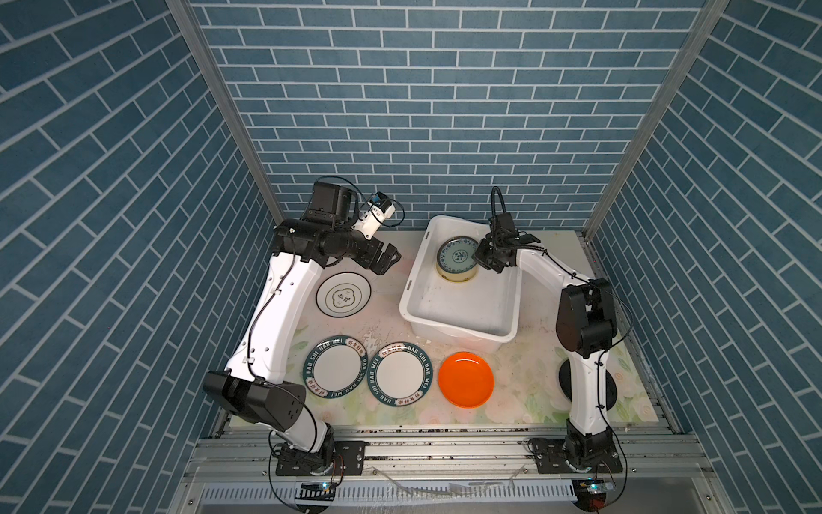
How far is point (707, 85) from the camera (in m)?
0.76
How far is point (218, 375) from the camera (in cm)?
40.8
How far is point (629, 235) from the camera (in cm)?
103.5
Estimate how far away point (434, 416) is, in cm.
81.1
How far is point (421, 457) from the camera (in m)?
0.76
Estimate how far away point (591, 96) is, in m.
0.88
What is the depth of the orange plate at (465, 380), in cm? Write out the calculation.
Real size ≈ 15.4 cm
Edge pixels: (465, 351), (465, 408)
Size in the image = 408 − 351 = 57 px
Focal length ≈ 310 px
Depth = focal length × real size ÷ size in the image = 310 × 15.4 ÷ 57 = 83.8 cm
